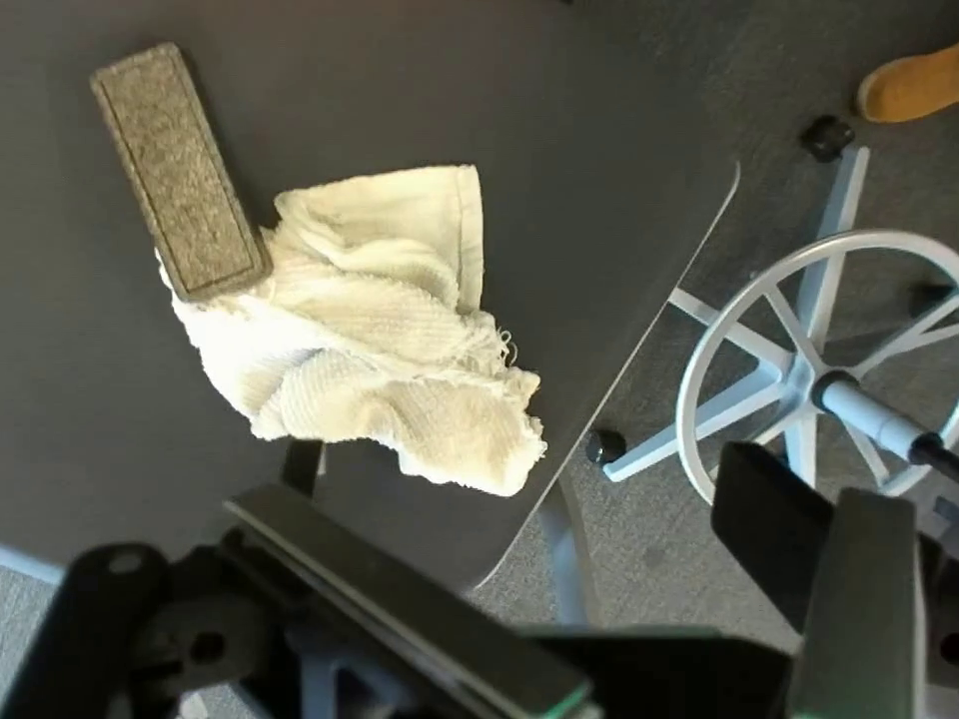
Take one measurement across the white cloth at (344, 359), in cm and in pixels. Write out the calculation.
Physical size ~ 17.8 cm
Edges: (224, 396), (490, 315)
Size in pixels = sqrt((490 - 224)**2 + (396 - 315)**2) = 278 px
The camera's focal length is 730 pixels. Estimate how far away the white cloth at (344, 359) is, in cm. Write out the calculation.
Distance = focal length * physical size / size in pixels = 730 * 17.8 / 278 = 46.7 cm
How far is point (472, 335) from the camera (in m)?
0.45
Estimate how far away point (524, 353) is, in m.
0.47
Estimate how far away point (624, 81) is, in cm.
42.2
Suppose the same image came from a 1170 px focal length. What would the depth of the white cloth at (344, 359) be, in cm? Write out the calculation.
Distance = focal length * physical size / size in pixels = 1170 * 17.8 / 278 = 74.9 cm
